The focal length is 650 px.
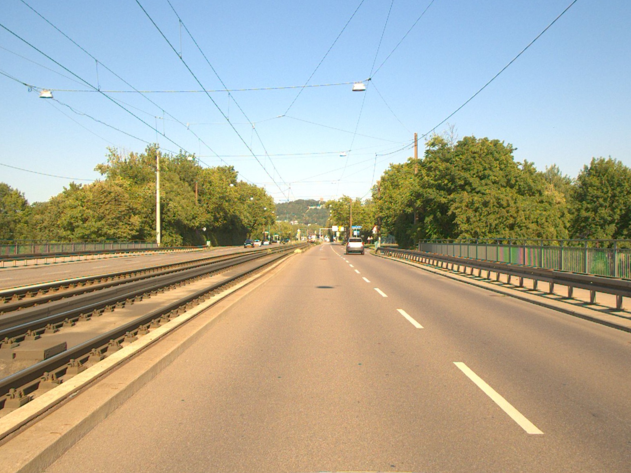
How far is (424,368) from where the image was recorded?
776 centimetres

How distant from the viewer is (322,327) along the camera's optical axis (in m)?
11.0

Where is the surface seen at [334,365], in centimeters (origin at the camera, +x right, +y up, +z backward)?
(23, -148, -786)

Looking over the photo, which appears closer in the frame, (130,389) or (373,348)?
(130,389)

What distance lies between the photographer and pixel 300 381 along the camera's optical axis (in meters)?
7.13

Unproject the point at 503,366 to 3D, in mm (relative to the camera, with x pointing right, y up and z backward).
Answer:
(2257, -1482, -7782)

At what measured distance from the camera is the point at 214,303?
13214 millimetres

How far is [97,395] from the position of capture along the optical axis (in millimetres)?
5786

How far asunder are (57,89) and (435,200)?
37937mm

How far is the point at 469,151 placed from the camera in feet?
193

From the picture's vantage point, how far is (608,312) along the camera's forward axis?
12.9 meters

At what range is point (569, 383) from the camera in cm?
697

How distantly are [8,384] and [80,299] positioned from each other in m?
7.07

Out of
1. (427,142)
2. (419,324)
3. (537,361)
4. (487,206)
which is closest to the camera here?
(537,361)

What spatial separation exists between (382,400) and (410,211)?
68.3m

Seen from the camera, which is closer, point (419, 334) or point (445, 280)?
point (419, 334)

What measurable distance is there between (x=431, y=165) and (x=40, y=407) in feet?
188

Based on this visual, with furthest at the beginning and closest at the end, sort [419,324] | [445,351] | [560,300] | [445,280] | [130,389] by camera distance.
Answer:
[445,280] → [560,300] → [419,324] → [445,351] → [130,389]

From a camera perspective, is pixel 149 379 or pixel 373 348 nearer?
pixel 149 379

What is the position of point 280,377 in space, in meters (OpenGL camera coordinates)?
(-0.39, -1.48, -7.20)

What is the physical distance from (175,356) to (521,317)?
755 cm

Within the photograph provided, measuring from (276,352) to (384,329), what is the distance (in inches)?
104

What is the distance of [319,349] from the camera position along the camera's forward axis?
29.3 feet
